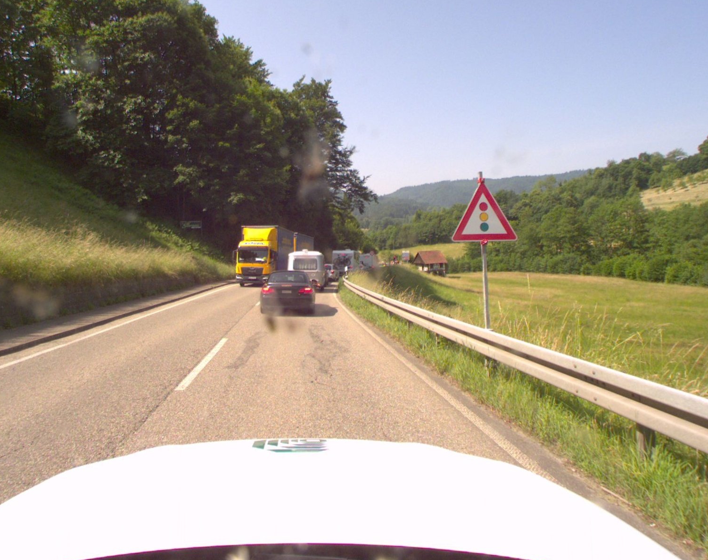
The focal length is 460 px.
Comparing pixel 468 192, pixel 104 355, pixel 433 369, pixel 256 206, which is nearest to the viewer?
pixel 468 192

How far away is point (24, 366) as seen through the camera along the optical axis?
254 inches

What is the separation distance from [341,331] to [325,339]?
121 centimetres

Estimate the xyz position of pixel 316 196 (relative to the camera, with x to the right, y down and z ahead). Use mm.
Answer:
(-5080, -10391, 56970)

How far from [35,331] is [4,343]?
5.21 feet

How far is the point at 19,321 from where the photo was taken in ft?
33.1

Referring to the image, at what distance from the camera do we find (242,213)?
41238 mm

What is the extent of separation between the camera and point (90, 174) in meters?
38.2

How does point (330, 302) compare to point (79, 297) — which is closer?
point (79, 297)

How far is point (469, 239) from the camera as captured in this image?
5.93 metres

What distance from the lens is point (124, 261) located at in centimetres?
1678

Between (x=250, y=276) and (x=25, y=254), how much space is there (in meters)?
18.2

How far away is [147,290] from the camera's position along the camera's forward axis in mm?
19630

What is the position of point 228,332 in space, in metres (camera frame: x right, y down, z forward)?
(-2.92, 1.19, 10.16)

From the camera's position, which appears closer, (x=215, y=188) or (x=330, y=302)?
(x=330, y=302)

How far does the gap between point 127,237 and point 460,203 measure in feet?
90.9

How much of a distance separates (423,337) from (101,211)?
33.1m

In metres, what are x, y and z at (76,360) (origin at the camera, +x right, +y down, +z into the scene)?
(-4.56, 1.31, 6.93)

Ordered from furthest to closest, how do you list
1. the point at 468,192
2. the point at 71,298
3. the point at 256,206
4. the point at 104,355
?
the point at 256,206
the point at 71,298
the point at 104,355
the point at 468,192

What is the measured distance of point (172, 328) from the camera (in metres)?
10.7

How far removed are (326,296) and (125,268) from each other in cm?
926

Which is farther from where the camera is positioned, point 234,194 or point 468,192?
point 234,194

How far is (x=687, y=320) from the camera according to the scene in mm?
51689
